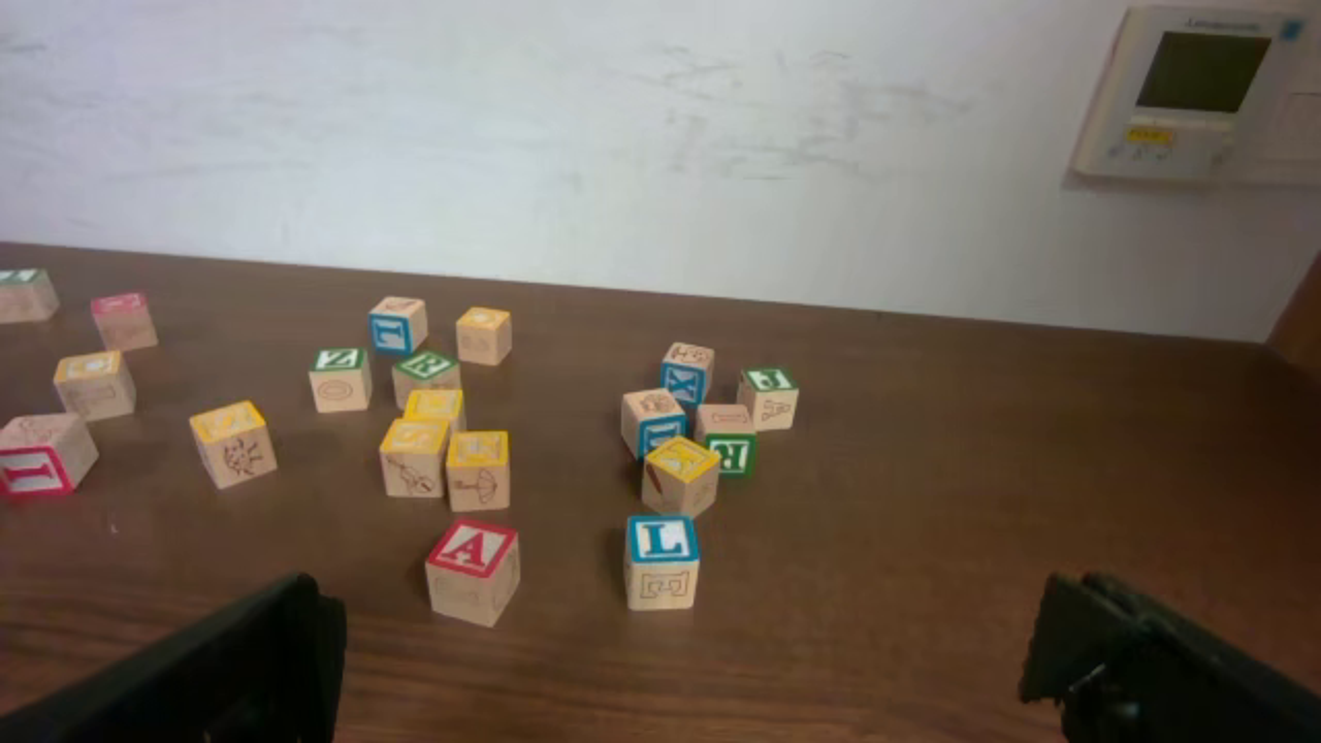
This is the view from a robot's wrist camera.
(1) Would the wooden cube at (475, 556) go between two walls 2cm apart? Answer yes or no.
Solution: no
